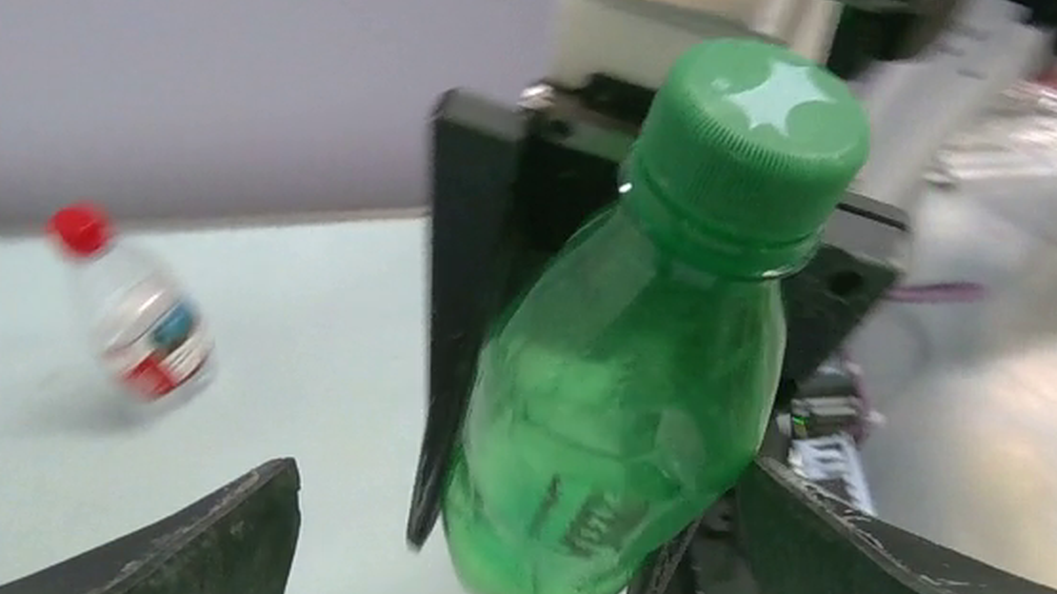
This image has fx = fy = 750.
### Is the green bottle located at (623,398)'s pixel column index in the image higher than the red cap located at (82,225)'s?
Yes.

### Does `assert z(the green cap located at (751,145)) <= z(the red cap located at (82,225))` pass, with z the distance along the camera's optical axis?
Yes.

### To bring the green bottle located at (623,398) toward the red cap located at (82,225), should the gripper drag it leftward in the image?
Yes.

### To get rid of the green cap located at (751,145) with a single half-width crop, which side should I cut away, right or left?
Right.

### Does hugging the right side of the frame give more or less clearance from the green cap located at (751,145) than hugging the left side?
Less.

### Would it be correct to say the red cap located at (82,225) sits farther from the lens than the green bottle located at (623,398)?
Yes.

